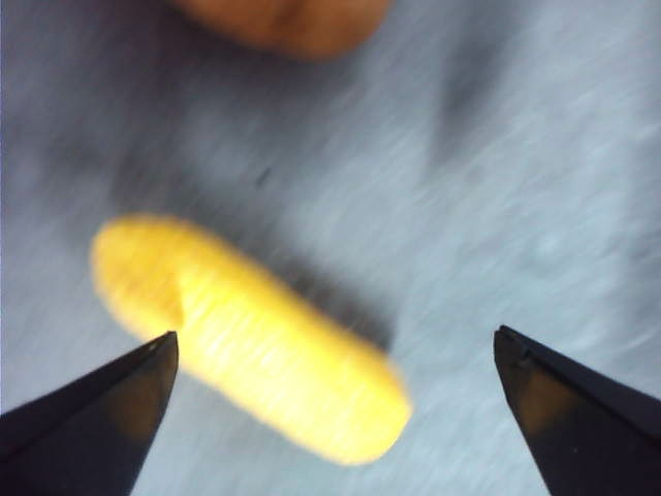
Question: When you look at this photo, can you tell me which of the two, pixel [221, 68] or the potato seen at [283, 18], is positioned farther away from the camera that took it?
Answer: Pixel [221, 68].

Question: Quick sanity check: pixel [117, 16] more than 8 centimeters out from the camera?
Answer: Yes.

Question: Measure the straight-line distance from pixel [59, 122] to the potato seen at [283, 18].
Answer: Around 7.9 centimeters.

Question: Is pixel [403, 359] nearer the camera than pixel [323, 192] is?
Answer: No.

